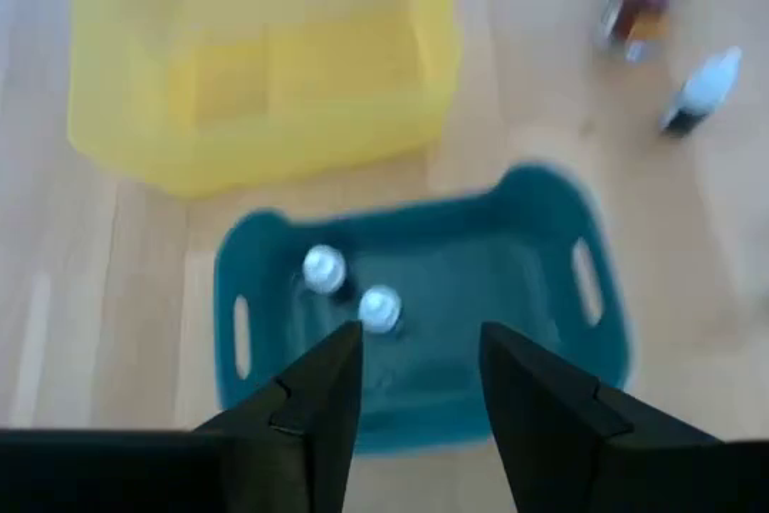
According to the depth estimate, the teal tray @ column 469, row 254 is twenty-four centimetres from the camera.
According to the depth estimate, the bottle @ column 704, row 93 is twenty-two centimetres from the camera.
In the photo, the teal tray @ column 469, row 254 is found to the right of the gripper.
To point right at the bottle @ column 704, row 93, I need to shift fifteen centimetres to the right and six centimetres up.
